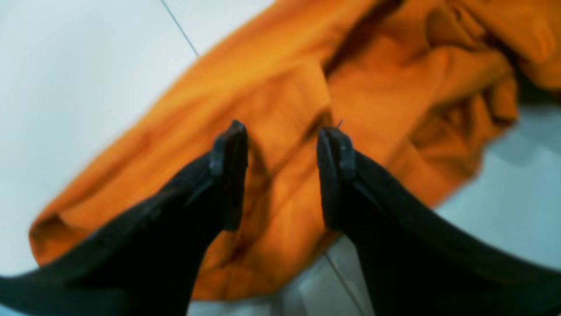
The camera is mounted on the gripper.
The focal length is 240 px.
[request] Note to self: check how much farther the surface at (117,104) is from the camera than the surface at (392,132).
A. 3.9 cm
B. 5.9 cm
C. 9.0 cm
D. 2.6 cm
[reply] A. 3.9 cm
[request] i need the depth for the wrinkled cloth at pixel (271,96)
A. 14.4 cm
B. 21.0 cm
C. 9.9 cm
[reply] A. 14.4 cm
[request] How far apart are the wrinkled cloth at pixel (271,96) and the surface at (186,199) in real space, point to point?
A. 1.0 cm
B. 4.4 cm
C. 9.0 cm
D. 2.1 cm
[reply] C. 9.0 cm
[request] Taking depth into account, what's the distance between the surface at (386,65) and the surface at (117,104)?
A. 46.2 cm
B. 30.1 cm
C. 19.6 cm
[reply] C. 19.6 cm
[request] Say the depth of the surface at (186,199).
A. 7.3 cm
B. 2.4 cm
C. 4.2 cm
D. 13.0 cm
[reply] A. 7.3 cm
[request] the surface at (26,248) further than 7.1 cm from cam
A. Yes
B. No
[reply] A. Yes
